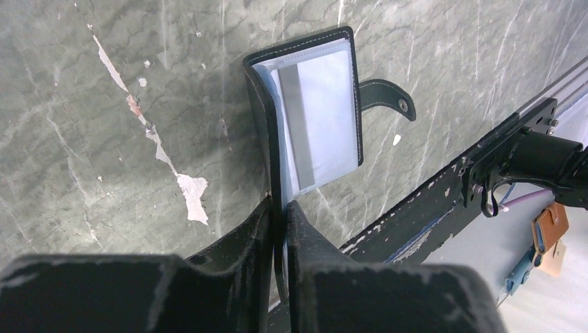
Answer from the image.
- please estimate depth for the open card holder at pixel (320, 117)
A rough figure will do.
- 195 mm
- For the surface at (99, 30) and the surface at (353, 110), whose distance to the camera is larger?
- The surface at (353, 110)
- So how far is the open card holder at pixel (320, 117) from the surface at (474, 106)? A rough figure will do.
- 214 mm
